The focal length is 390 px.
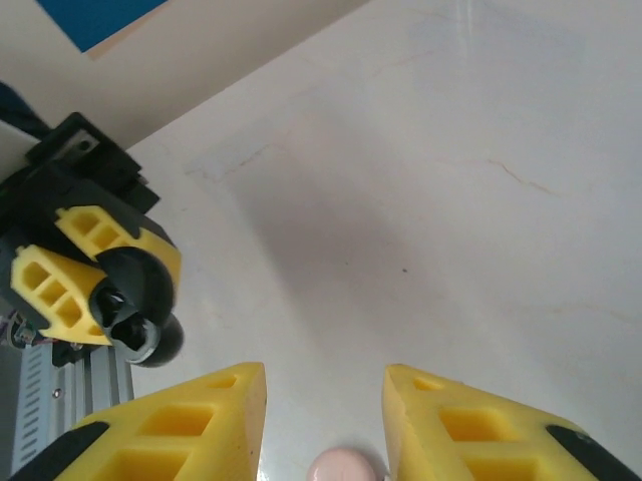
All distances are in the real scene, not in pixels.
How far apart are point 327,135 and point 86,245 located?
348 millimetres

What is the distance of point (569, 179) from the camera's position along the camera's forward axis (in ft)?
1.107

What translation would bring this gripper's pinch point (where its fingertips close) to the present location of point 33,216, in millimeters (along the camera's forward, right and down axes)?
(100, -143, -45)

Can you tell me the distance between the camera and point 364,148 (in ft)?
1.461

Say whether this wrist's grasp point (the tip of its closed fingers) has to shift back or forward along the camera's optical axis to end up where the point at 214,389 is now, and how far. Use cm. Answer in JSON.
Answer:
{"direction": "back", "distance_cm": 1.9}

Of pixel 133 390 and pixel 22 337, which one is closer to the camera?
pixel 133 390

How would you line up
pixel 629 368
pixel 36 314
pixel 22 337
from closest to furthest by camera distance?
pixel 36 314
pixel 629 368
pixel 22 337

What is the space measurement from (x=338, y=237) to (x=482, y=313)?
0.149 m

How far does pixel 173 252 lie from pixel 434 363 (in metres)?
0.205

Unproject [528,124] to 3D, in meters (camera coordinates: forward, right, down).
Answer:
(0.384, 0.207, -0.113)

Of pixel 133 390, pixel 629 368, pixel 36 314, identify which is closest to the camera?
pixel 36 314

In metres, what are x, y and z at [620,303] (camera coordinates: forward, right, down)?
(0.273, 0.212, 0.045)

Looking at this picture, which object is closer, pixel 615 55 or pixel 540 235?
pixel 540 235

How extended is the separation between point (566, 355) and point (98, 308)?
28.7 cm

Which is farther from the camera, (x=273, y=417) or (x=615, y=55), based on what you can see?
(x=615, y=55)

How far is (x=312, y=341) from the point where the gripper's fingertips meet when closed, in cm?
25.0

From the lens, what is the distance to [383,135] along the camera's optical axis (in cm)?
44.6

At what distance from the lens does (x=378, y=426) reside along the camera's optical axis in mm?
283

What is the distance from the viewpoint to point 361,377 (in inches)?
12.07

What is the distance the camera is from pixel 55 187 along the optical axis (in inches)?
7.52

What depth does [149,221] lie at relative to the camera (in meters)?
0.206

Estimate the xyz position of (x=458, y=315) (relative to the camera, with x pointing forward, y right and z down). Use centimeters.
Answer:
(30.7, 11.0, 6.0)

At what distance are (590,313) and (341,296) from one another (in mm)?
188

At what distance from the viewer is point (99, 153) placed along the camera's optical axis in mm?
213

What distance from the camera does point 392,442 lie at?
83 millimetres

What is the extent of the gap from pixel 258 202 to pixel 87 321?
0.964 feet

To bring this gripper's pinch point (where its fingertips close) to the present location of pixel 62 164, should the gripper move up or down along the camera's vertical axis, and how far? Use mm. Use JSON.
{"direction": "up", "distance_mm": 72}
